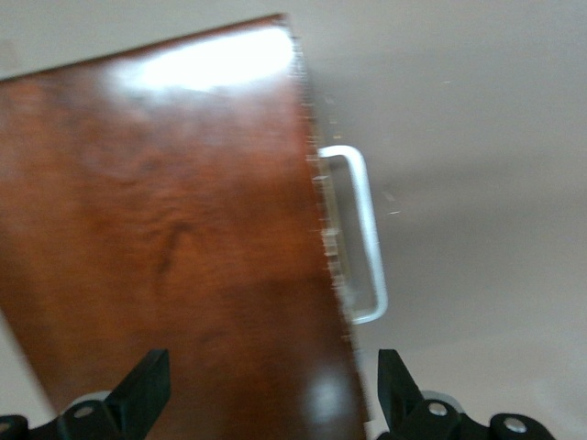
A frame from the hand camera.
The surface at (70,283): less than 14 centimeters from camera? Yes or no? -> no
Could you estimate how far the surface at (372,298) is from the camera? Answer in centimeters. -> 50.5 centimeters
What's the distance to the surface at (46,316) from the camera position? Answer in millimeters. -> 267 millimeters
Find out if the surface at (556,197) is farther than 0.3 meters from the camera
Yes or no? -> yes
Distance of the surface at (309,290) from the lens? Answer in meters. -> 0.264 meters
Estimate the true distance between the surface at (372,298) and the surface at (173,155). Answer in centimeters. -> 36.4 centimeters
